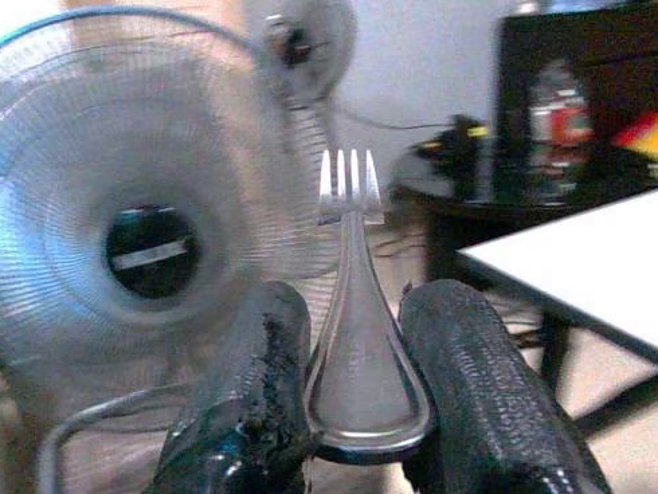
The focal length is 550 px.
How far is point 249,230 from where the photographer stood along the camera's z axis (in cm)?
53.9

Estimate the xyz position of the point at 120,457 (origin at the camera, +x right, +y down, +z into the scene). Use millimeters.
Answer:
(-256, 258, 644)

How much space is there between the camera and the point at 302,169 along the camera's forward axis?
1.798 feet

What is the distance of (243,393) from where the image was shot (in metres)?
0.064

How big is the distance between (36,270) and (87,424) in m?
0.302

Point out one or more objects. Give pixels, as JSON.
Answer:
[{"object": "silver fork", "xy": [348, 214]}]

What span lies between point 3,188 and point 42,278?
0.086 meters

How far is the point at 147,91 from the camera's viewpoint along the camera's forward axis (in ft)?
1.621

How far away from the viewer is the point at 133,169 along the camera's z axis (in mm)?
492

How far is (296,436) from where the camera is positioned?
0.065m

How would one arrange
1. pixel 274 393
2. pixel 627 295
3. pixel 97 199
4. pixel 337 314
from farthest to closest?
pixel 97 199, pixel 627 295, pixel 337 314, pixel 274 393

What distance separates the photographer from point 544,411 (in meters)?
0.061

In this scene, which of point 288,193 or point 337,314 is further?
point 288,193

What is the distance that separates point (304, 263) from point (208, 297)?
0.106 metres

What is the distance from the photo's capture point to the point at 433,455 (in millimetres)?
70

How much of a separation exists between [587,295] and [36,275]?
18.38 inches

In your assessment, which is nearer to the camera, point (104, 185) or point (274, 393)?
point (274, 393)

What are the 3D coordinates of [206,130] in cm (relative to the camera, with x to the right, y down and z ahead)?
(-11.7, -11.0, 51.2)
